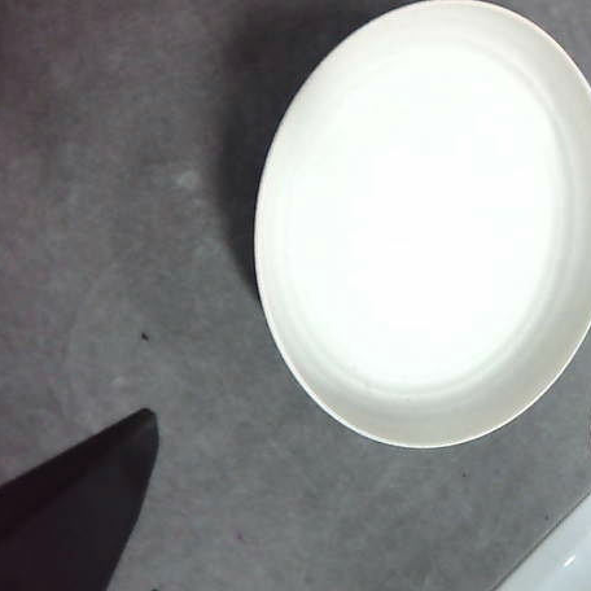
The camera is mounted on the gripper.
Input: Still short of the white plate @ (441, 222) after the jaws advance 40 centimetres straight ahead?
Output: no
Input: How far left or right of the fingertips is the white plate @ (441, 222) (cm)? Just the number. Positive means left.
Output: -3
